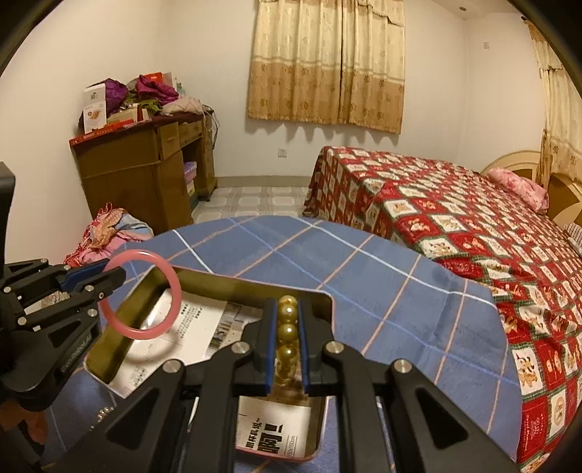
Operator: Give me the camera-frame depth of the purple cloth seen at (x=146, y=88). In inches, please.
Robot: approximately 36.1 inches
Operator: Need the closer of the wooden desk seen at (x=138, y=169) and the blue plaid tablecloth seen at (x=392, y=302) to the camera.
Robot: the blue plaid tablecloth
